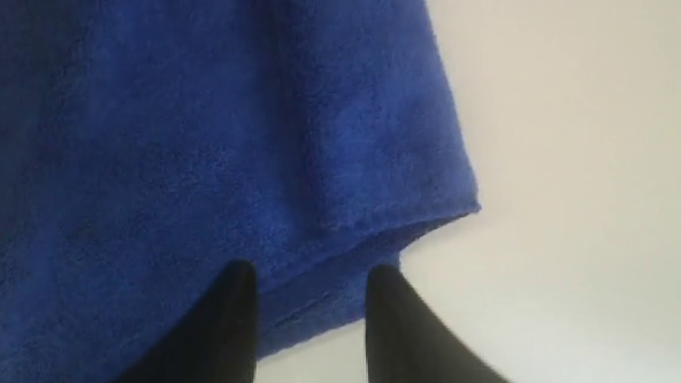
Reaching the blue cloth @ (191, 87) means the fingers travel 31 millimetres to the left, 36 millimetres up and 46 millimetres forward.
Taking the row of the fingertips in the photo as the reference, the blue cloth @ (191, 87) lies above it.
